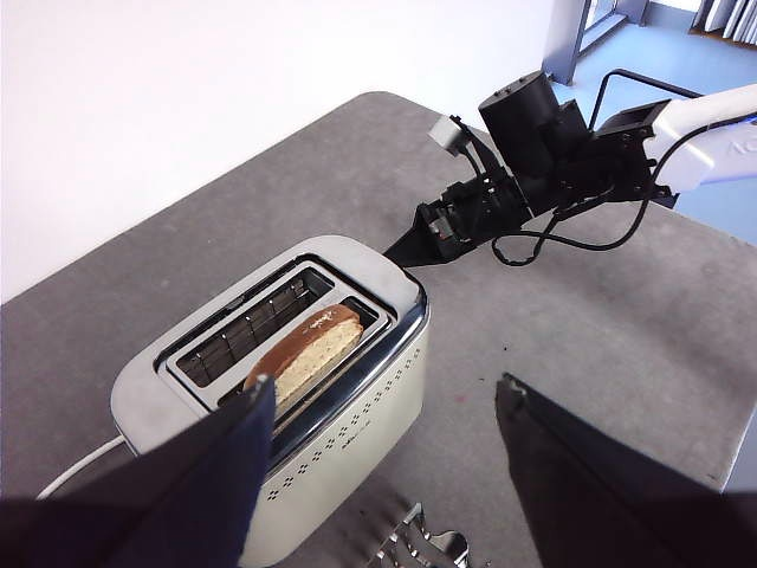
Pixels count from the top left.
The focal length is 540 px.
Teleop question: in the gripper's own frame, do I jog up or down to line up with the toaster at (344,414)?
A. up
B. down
B
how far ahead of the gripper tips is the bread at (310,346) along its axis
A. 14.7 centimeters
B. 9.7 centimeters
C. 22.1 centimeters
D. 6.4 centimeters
C
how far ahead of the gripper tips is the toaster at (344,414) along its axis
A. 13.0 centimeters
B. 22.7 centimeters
B
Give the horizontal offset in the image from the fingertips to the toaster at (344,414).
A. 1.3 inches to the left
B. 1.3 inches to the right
A
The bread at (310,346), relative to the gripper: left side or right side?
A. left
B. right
A
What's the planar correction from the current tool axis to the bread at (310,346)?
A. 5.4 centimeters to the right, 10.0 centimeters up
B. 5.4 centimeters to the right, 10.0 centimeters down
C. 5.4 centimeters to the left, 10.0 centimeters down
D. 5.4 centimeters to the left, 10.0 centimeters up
C
